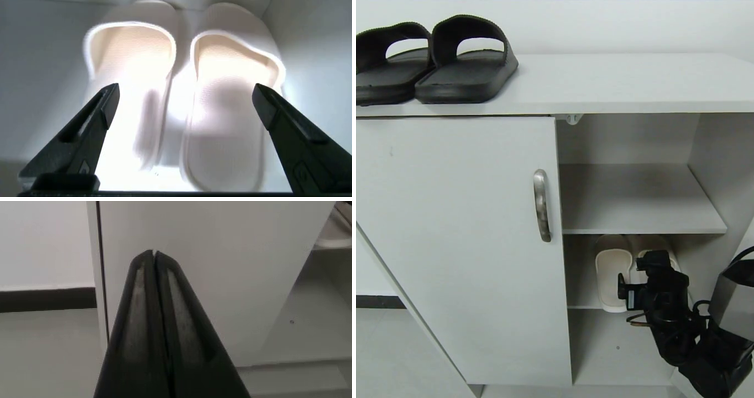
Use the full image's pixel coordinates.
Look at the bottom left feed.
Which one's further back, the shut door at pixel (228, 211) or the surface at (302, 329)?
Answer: surface at (302, 329)
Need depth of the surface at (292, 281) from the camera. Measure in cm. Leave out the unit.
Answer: 40.7
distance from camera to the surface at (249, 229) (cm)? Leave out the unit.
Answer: 33.4
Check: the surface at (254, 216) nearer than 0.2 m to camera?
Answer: no
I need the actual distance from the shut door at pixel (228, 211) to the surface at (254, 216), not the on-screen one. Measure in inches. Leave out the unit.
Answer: 1.1
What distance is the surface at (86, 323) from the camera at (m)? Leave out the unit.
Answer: 0.702
